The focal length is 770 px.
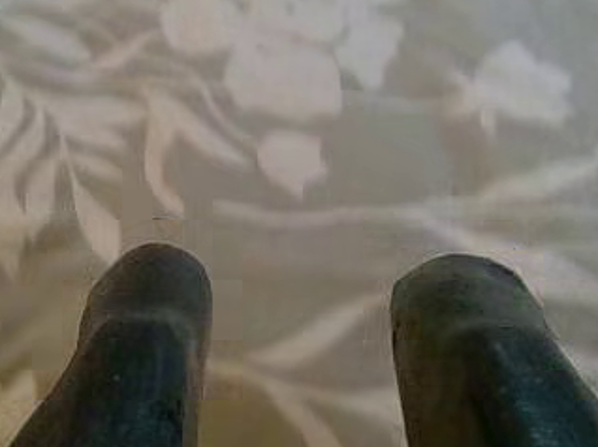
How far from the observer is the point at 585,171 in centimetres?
30.6

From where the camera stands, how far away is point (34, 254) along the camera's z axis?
286 mm

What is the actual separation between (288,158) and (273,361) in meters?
0.081

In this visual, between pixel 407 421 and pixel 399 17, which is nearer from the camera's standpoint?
pixel 407 421

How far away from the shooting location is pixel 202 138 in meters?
0.305

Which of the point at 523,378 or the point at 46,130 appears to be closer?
the point at 523,378

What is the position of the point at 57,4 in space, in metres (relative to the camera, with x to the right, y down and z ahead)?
(-0.107, -0.096, 0.327)

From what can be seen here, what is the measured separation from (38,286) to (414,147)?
0.519 ft

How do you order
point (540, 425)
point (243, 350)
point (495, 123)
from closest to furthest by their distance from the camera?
point (540, 425) < point (243, 350) < point (495, 123)

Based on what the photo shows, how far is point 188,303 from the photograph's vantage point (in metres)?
0.086

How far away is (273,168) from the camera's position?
0.302 meters

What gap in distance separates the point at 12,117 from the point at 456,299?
0.862 ft

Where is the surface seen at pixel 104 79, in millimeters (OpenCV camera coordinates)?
(-82, -60, 314)

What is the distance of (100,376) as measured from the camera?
0.216 feet

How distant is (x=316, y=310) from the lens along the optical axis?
28.4 cm

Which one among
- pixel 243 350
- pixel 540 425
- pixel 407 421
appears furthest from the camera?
pixel 243 350

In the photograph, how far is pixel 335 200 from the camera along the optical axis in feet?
0.976

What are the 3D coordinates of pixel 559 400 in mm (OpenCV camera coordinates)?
(22, 15, 66)

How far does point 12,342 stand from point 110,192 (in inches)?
2.73

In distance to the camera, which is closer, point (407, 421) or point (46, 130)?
point (407, 421)

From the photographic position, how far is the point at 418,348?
87 millimetres

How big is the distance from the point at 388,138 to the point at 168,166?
89 mm
